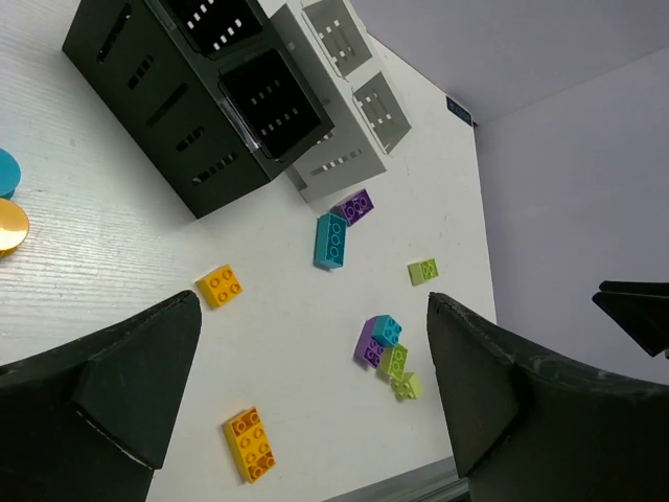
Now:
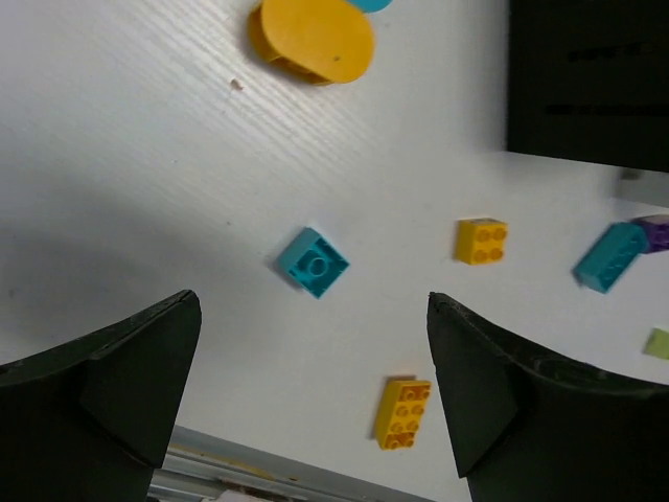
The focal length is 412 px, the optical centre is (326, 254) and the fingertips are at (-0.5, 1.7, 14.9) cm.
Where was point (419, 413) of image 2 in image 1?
[261, 434]
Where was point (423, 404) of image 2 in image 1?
[259, 425]
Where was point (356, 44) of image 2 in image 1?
[11, 214]
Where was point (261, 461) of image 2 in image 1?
out of view
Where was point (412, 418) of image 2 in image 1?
[258, 442]
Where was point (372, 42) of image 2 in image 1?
[20, 208]
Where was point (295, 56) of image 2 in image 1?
out of view
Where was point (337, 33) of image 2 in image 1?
out of view
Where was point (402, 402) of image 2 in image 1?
[240, 434]
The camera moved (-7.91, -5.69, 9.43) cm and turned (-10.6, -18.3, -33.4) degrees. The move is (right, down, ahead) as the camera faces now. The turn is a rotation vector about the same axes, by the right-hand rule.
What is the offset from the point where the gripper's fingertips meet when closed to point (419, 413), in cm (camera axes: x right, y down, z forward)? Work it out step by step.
Match in image 1: (261, 434)
Lens distortion: small
With the camera's turn undone = (261, 434) rotated by (10.6, 18.3, 33.4) degrees = (326, 325)
Parallax in x = 326 - 419 = -93 px
Pixels from centre = 326 - 326 = 0 px
Depth = (focal length × move right - pixels from centre × move ahead) / parallax = (412 × (-7.91) - 0 × 9.43) / (-93) = (-3258.92 - 0) / (-93) = -3258.92 / (-93) = 35.0 cm
Right of the camera = (x - centre x) × depth / focal length = (419 - 326) × 35.0 / 412 = 7.9 cm
Down from the camera = (y - centre y) × depth / focal length = (413 - 254) × 35.0 / 412 = 13.5 cm
Offset = (right, down, depth) - fingertips = (7.9, 13.5, 35.0) - (-0.5, 1.7, 14.9) = (8.4, 11.8, 20.1) cm
Is that point where the fingertips would close? no
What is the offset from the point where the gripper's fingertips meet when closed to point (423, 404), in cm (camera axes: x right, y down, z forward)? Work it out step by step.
Match in image 1: (259, 425)
Lens distortion: small
With the camera's turn undone = (259, 425) rotated by (10.6, 18.3, 33.4) degrees = (329, 318)
Parallax in x = 329 - 423 = -94 px
Pixels from centre = 329 - 326 = 3 px
Depth = (focal length × move right - pixels from centre × move ahead) / parallax = (412 × (-7.91) - 3 × 9.43) / (-94) = (-3258.92 - 28.29) / (-94) = -3287.21 / (-94) = 35.0 cm
Right of the camera = (x - centre x) × depth / focal length = (423 - 326) × 35.0 / 412 = 8.2 cm
Down from the camera = (y - centre y) × depth / focal length = (404 - 254) × 35.0 / 412 = 12.7 cm
Offset = (right, down, depth) - fingertips = (8.2, 12.7, 35.0) - (-0.5, 1.7, 14.9) = (8.7, 11.0, 20.1) cm
Is that point where the fingertips would close? no
